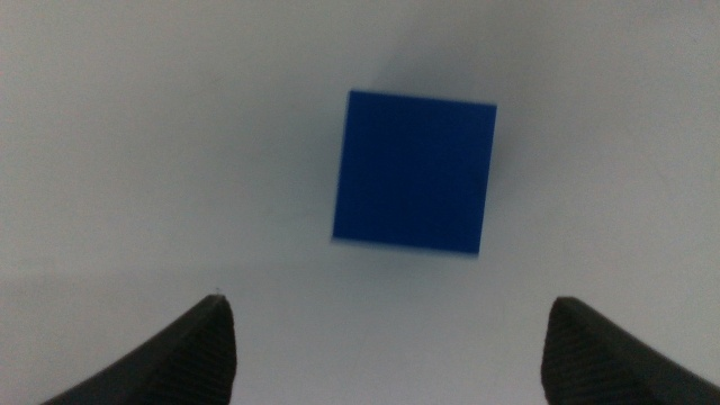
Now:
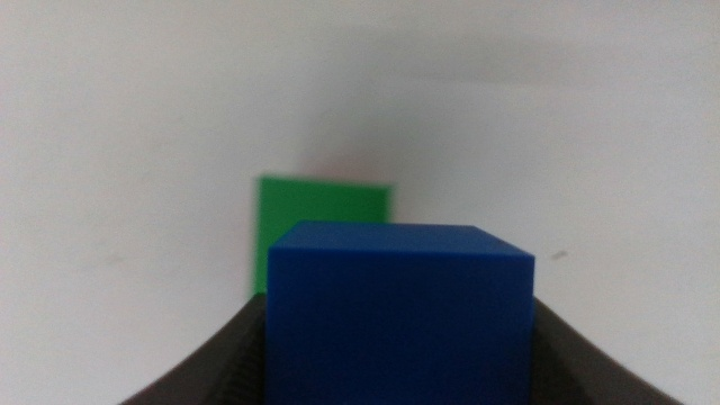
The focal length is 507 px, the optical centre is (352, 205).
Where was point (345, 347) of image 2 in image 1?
moved
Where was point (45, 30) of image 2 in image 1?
out of view
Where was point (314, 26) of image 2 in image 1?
out of view
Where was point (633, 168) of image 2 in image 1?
out of view
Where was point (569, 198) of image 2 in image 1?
out of view
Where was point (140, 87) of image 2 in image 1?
out of view
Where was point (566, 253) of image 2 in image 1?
out of view
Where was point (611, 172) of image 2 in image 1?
out of view
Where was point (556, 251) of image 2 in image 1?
out of view
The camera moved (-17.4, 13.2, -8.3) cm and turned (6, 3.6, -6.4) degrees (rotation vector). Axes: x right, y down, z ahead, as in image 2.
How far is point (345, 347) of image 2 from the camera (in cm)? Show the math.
Match in image 1: it moved, so can't triangulate
Depth ≈ 10.0 cm
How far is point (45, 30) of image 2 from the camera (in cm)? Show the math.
Match in image 1: out of view, so can't triangulate
Depth ≈ 28.9 cm
